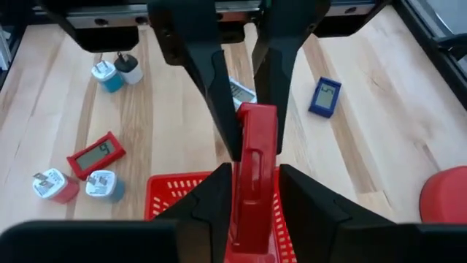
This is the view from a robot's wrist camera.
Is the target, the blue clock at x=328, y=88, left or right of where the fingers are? Right
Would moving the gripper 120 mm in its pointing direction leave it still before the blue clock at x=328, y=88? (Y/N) Y
